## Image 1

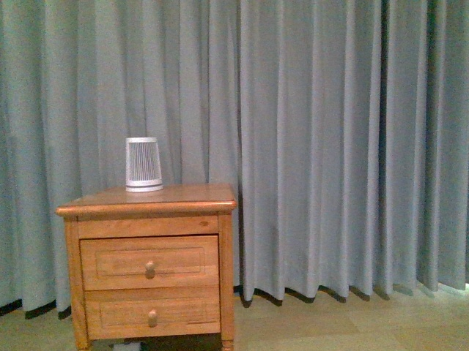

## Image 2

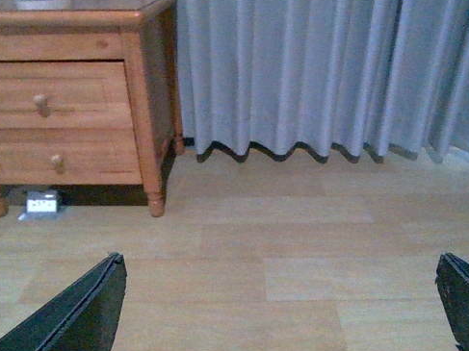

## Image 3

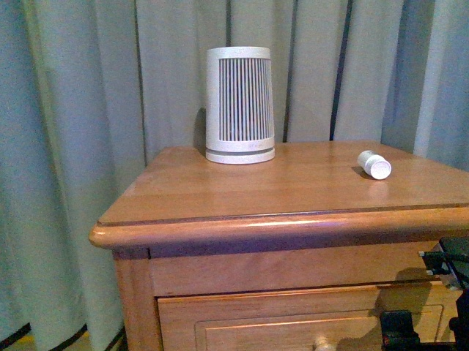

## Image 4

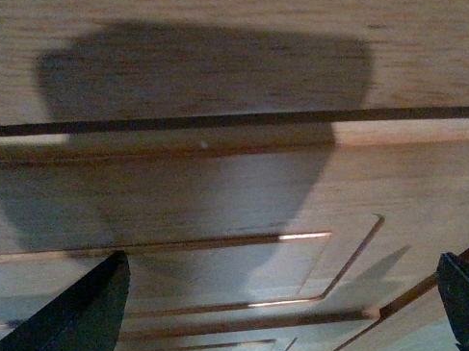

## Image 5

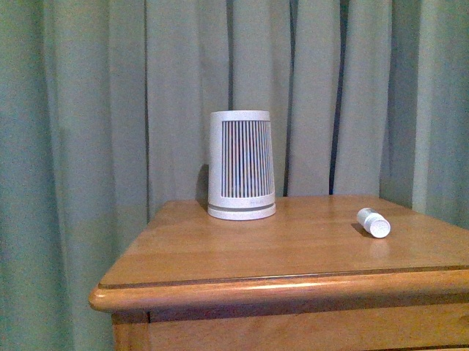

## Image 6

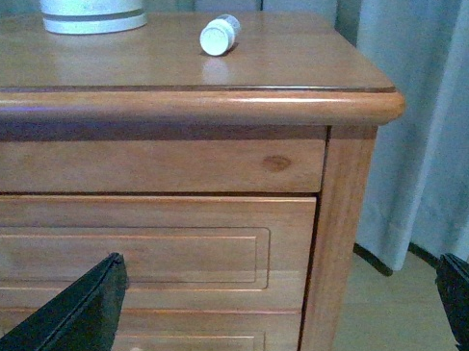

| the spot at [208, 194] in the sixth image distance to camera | 0.33 m |
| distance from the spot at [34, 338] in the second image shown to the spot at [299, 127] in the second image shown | 1.13 m |
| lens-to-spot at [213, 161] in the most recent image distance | 0.31 m |
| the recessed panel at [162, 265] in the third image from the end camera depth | 0.11 m |
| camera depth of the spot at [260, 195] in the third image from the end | 0.08 m |
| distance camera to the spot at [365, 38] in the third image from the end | 0.06 m |
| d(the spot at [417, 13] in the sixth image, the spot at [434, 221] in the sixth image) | 0.42 m |
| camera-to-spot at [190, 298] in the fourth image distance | 0.14 m |
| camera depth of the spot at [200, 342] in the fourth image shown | 0.21 m |
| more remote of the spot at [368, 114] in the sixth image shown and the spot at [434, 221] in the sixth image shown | the spot at [434, 221] in the sixth image shown |
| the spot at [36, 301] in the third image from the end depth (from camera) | 0.13 m |
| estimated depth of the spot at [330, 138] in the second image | 1.15 m |
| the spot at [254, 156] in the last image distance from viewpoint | 0.31 m |
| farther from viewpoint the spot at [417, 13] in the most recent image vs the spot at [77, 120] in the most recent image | the spot at [417, 13] in the most recent image |
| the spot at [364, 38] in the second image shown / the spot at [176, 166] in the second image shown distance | 0.69 m |
